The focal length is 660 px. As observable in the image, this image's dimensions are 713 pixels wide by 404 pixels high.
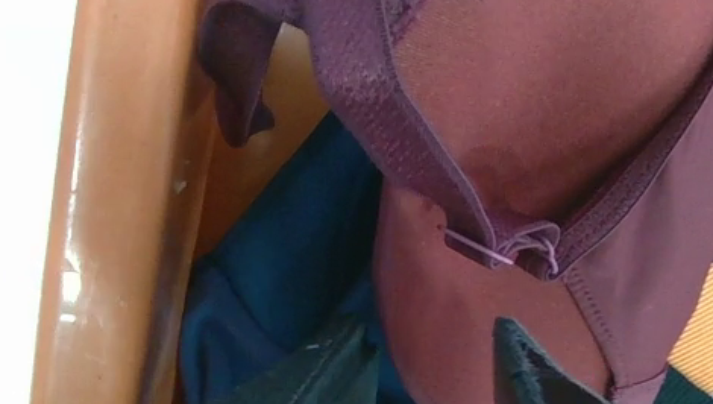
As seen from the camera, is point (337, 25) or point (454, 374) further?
point (454, 374)

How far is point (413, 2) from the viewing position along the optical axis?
11.9cm

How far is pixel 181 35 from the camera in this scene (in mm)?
108

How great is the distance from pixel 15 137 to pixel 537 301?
15.2cm

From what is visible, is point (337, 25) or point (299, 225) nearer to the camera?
point (337, 25)

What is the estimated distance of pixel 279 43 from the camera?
0.204 meters

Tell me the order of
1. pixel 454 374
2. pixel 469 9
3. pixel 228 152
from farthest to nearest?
pixel 228 152
pixel 454 374
pixel 469 9

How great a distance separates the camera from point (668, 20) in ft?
0.436

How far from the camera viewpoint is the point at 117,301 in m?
0.114

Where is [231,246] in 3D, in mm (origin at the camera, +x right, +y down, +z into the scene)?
(-33, 13, 185)

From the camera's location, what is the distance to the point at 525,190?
0.447ft

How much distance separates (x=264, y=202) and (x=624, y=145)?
96mm

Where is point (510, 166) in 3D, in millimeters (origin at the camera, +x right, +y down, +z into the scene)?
(32, -7, 134)

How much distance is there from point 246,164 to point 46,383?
0.331ft

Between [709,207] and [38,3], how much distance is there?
7.29 inches

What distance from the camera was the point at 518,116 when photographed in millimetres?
131

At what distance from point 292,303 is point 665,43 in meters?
0.113

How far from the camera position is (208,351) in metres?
0.185

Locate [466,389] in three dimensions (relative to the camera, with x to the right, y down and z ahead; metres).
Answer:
(0.025, 0.043, 0.146)

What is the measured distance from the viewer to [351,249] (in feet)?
0.591

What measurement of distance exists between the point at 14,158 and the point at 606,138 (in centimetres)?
16.2

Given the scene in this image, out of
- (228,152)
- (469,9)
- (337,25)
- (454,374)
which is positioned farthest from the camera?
(228,152)

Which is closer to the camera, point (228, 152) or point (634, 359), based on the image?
point (634, 359)
